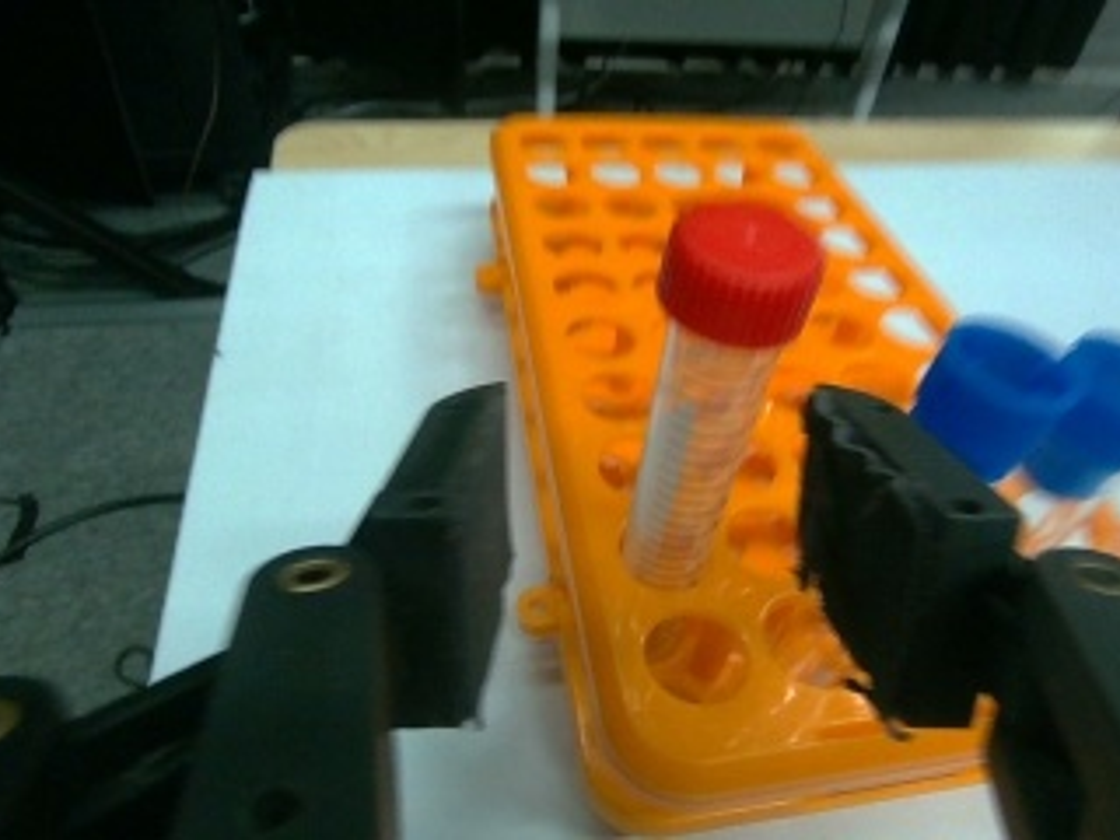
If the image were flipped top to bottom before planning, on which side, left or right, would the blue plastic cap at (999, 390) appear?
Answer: right
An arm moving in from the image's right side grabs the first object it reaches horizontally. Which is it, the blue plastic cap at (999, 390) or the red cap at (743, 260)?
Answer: the blue plastic cap
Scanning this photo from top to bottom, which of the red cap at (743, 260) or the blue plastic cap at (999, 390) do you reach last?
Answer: the blue plastic cap
